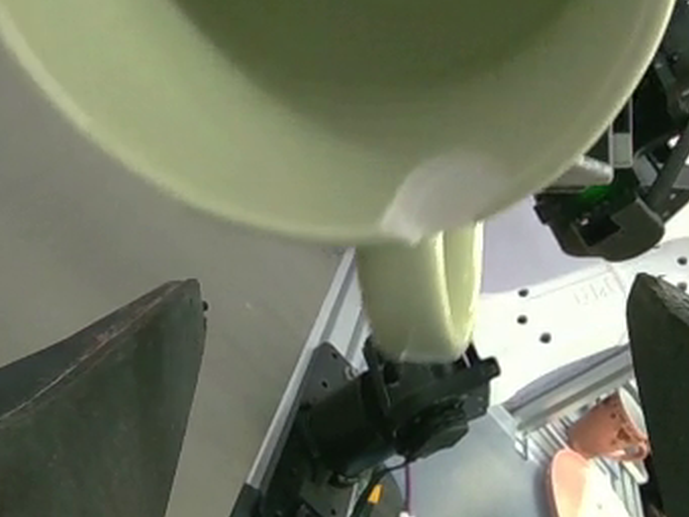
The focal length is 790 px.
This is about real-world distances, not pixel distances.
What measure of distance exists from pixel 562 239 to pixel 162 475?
27.0 centimetres

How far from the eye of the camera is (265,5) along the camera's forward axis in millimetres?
151

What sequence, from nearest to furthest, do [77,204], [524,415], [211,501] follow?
[211,501]
[77,204]
[524,415]

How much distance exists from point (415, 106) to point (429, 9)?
0.036 metres

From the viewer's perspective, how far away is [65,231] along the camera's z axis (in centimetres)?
52.1

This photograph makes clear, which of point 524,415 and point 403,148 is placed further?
point 524,415

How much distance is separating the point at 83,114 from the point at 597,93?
6.8cm

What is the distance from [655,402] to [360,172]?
6.2 cm

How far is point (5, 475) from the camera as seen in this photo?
85 mm

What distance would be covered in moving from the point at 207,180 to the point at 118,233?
470mm

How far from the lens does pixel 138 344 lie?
0.121 metres

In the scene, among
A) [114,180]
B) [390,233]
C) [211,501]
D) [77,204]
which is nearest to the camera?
[390,233]

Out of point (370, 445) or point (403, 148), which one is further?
point (370, 445)

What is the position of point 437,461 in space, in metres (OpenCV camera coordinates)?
(0.087, 0.186, 0.738)

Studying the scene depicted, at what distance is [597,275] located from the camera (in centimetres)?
52.9

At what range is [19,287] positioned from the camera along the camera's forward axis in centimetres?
46.8

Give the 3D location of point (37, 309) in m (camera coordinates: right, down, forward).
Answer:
(-0.176, 0.029, 0.471)

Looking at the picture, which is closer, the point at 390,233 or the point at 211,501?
the point at 390,233

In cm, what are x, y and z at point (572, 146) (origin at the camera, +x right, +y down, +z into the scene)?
(2.9, -1.4, 9.9)

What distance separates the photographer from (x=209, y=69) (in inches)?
5.22

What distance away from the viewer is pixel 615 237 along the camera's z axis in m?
0.344

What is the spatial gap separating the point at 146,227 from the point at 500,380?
27.7cm

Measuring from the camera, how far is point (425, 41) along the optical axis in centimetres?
15.3
